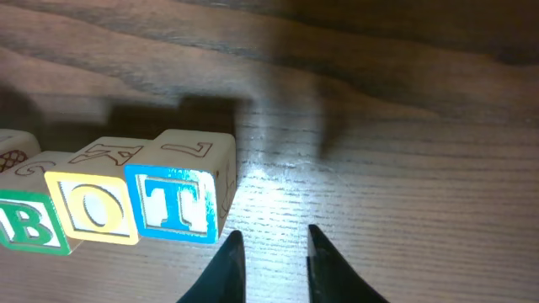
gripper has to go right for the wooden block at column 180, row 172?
no

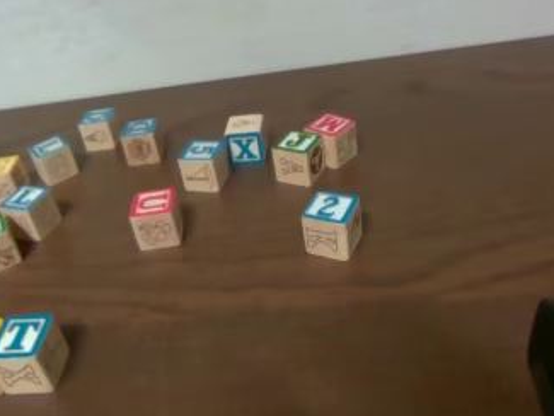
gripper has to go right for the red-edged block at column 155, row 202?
no

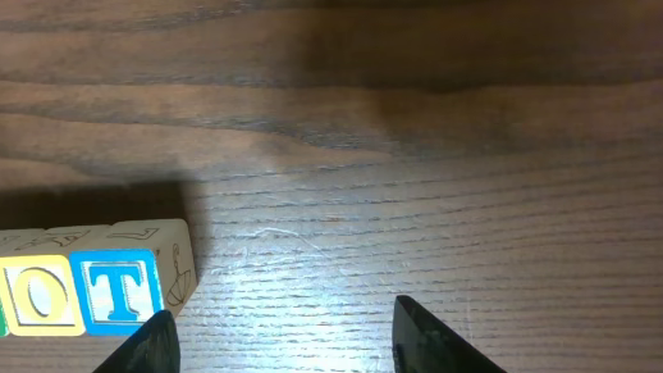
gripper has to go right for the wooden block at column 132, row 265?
no

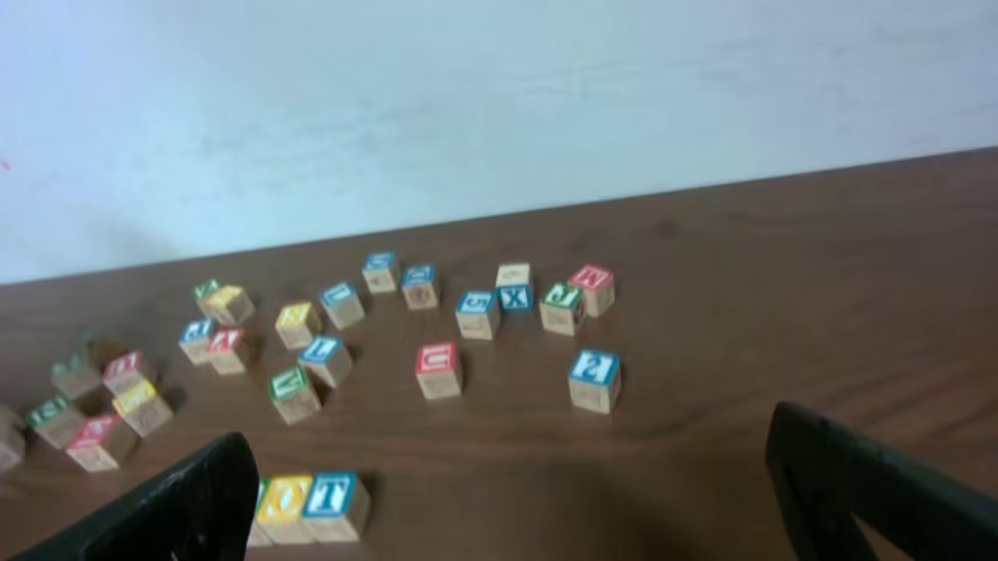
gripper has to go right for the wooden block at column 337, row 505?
no

